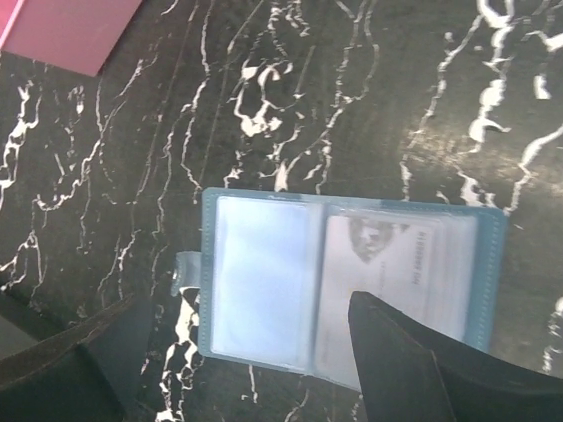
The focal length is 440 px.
Prompt: Looking down the gripper's axis, how far ahead of the tips is the card holder at (296,249), in metres?
Response: 0.070 m from the fingertips.

Prompt: Q: lateral offset of the card holder at (296,249) from the end effector's fingertips. Measure in metres.
Response: From here, 0.026 m to the right.

